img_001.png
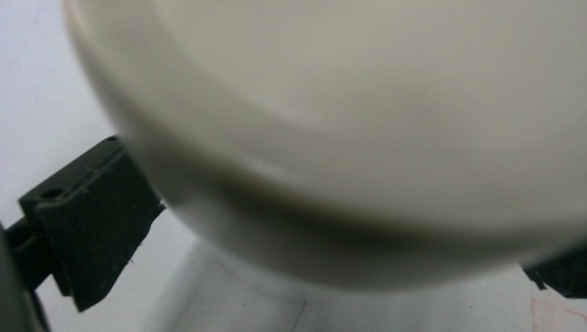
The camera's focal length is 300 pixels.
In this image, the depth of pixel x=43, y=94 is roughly 15.7 cm.
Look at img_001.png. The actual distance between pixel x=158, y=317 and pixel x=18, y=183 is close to 9.0 cm.
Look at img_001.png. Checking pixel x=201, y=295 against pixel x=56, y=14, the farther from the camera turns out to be pixel x=56, y=14.
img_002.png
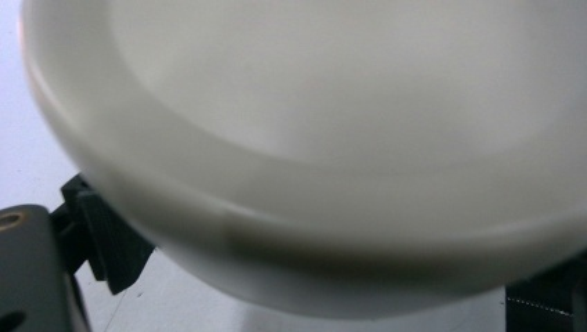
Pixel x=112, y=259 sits 6.9 cm from the camera.
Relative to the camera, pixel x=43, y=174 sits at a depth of 19.6 cm.
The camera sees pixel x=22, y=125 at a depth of 21.4 cm.
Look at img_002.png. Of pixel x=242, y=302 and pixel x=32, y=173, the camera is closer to pixel x=242, y=302.
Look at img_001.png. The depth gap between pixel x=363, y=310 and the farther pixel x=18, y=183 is 2.8 cm.
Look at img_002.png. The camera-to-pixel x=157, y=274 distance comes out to 16.8 cm.
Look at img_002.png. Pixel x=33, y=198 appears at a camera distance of 18.9 cm.
